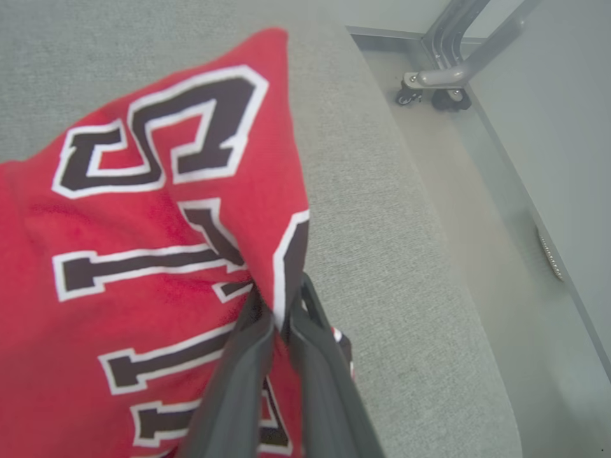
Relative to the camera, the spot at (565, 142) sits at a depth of 26 in.
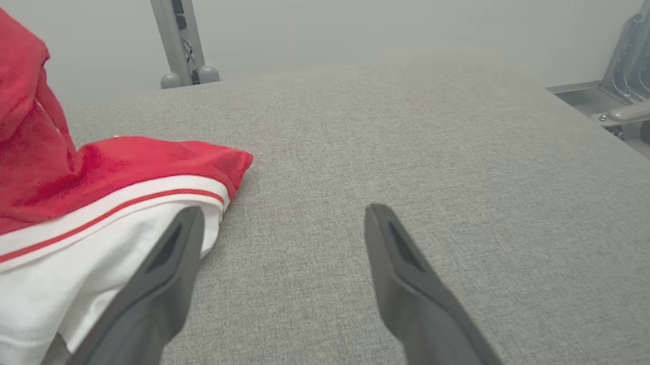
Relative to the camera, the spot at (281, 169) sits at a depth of 12 in.
